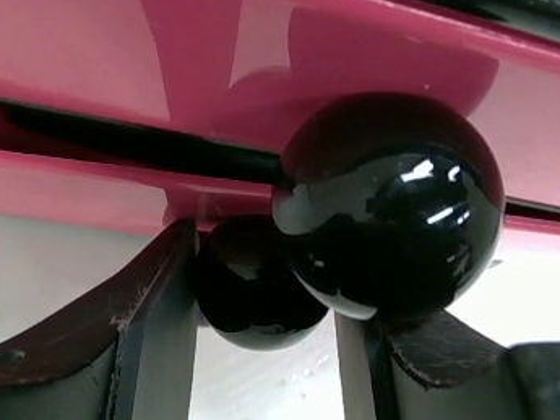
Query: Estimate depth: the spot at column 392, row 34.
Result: The depth is 65 millimeters.
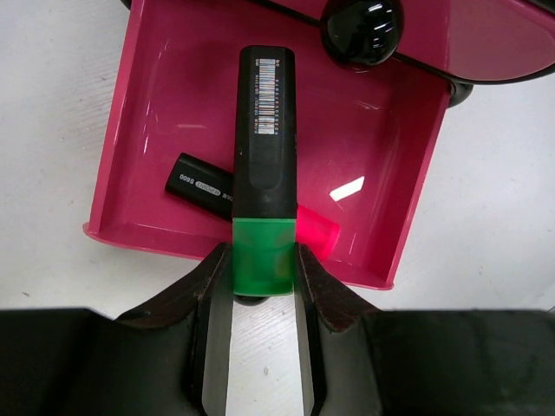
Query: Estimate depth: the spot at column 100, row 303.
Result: The depth is 236 millimeters.
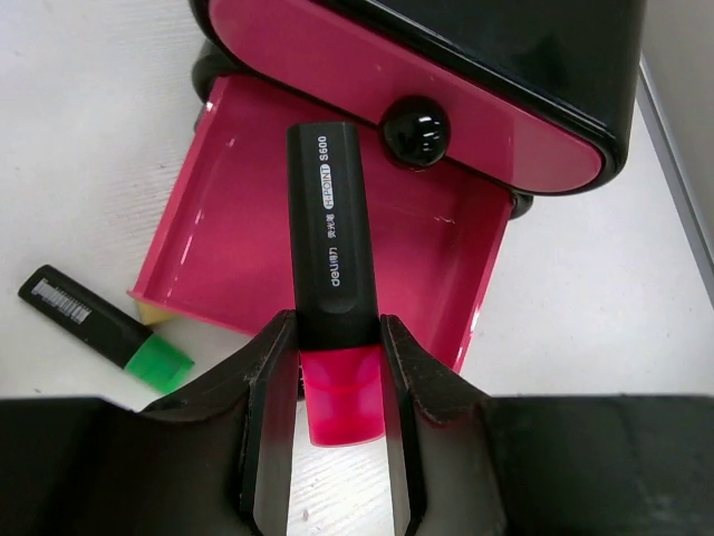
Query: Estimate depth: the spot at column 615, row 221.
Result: The depth is 421 millimeters.
